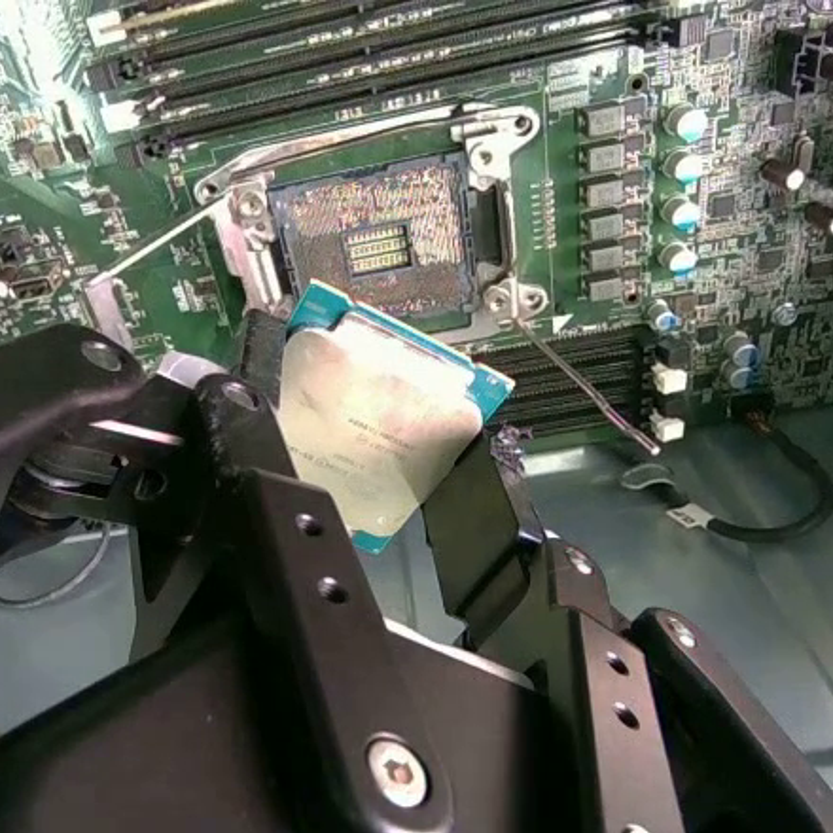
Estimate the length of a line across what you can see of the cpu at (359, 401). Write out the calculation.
Real size ≈ 4.1 cm
Edge pixels: (286, 341), (446, 472)
Size in pixels = √((446 - 286)² + (472 - 341)²) = 207 px
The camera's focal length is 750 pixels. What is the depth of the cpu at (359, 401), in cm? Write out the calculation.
Depth = focal length × real size / size in pixels = 750 × 4.1 / 207 = 14.9 cm
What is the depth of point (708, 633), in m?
0.21
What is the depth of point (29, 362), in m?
0.10
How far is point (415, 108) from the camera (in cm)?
21.1
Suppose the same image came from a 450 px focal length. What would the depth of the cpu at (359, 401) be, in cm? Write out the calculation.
Depth = focal length × real size / size in pixels = 450 × 4.1 / 207 = 8.9 cm
